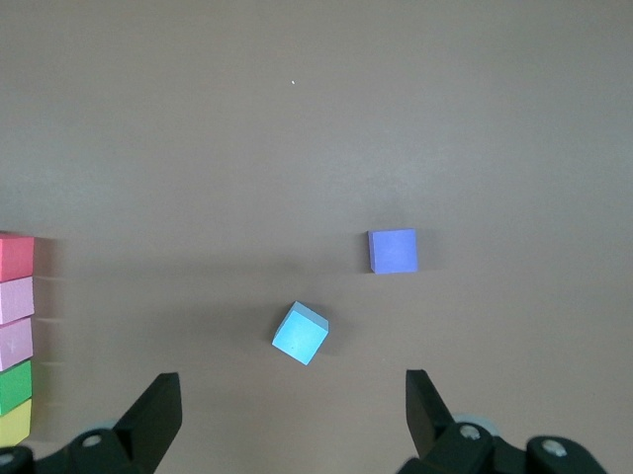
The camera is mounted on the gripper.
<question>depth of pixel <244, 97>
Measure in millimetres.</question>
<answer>581mm.</answer>
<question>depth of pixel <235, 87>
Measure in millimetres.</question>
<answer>581mm.</answer>
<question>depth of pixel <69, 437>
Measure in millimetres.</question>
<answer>620mm.</answer>
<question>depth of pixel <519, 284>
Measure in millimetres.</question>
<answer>595mm.</answer>
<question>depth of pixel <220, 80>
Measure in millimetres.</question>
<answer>580mm.</answer>
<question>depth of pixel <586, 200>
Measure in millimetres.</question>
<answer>585mm.</answer>
